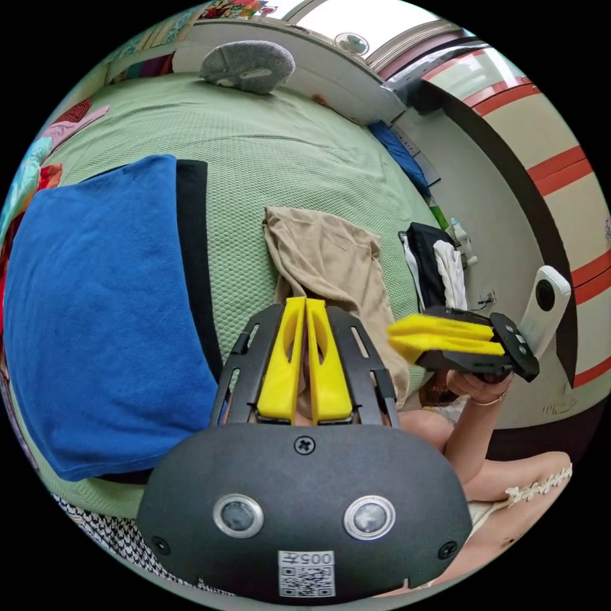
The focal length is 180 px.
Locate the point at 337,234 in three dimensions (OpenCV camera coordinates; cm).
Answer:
(5.3, -13.9, 31.2)

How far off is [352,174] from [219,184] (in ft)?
1.353

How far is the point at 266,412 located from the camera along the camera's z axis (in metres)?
0.062

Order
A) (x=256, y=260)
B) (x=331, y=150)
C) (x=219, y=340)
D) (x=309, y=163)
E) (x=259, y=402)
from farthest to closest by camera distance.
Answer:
(x=331, y=150), (x=309, y=163), (x=256, y=260), (x=219, y=340), (x=259, y=402)

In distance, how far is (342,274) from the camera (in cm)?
29.7

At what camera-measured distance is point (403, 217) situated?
1.809ft

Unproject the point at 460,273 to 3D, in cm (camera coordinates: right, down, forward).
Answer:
(54.2, -12.7, 49.0)

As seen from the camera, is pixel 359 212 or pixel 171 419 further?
pixel 359 212

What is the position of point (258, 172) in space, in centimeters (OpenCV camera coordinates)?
(-9.6, -26.2, 27.3)

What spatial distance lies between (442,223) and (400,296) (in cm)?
108.4

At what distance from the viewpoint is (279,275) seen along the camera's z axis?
0.252 metres

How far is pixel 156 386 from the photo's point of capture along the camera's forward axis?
9.9 cm

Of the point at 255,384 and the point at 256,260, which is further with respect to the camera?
the point at 256,260

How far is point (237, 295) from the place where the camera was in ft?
0.702

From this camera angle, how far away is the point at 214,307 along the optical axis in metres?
0.197

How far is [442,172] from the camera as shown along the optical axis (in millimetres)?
836

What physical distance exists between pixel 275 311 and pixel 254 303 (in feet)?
0.423

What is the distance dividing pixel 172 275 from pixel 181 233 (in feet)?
0.230

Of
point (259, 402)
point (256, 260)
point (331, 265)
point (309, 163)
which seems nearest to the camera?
point (259, 402)

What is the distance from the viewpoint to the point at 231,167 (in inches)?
9.75

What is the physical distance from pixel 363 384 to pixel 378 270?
0.340 metres

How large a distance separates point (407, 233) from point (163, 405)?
24.70 inches

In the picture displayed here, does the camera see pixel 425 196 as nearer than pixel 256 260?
No
